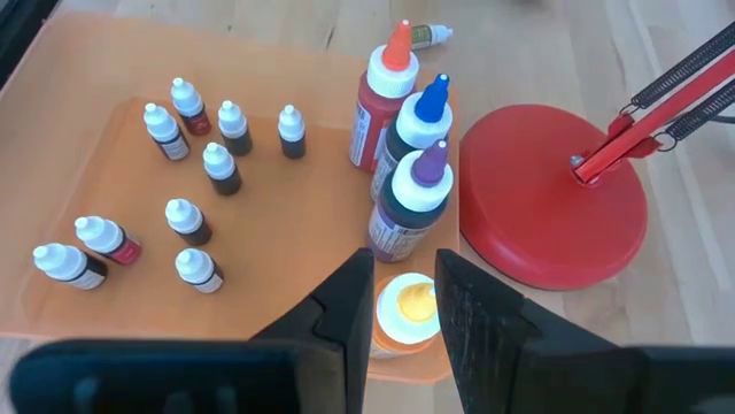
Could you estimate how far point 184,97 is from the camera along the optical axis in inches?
9.50

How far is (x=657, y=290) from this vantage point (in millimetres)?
273

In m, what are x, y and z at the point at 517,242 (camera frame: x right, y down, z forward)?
(0.101, 0.024, 0.248)

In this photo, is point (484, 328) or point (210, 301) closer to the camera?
point (484, 328)

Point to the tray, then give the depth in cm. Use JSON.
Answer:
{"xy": [126, 313], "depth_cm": 22.1}

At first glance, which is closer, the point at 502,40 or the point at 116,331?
the point at 116,331

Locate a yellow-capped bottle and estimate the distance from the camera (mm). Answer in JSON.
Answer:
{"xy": [404, 309], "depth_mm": 144}

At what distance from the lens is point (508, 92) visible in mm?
334

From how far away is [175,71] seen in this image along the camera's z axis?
26.9 cm

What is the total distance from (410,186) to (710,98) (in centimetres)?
17.4

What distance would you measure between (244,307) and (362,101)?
0.145m

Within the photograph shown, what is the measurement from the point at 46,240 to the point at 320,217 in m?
0.173

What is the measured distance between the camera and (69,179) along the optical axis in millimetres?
250

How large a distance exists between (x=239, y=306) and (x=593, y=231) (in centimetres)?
24.2

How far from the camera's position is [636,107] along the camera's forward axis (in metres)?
0.211

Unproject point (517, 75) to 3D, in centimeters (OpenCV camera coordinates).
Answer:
(14.1, -12.2, 34.5)

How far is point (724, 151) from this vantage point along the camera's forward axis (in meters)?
0.339

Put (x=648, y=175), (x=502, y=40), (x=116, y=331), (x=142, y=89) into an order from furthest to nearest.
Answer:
1. (x=502, y=40)
2. (x=648, y=175)
3. (x=142, y=89)
4. (x=116, y=331)

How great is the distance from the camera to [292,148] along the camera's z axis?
0.862 ft
